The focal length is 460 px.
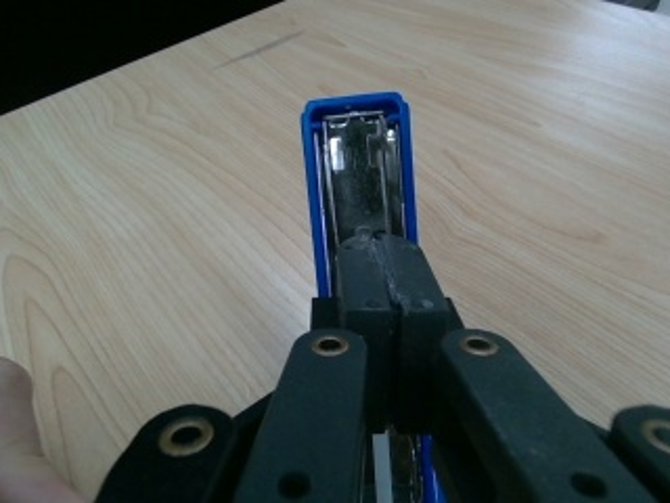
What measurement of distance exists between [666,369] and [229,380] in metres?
0.17

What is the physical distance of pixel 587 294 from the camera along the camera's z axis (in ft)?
0.63

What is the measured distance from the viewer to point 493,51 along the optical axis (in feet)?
1.11

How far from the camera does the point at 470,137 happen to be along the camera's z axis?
10.76 inches

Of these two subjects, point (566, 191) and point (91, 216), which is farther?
point (91, 216)

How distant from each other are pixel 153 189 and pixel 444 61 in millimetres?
227

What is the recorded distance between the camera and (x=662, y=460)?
51 mm

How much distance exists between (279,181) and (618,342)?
0.18 m

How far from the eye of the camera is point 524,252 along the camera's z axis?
0.21 metres

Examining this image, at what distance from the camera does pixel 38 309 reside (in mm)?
221

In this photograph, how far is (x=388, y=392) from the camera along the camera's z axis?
8.2 centimetres

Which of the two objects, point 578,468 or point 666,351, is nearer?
point 578,468

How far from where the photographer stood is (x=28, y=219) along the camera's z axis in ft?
0.88

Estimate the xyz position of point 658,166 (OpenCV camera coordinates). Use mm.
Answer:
(173, -45, 239)

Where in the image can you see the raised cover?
[359, 158]

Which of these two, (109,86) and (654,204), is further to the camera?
(109,86)

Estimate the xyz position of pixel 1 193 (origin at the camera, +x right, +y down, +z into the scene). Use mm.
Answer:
(-211, -36, 288)

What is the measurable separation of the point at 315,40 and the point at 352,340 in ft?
1.21
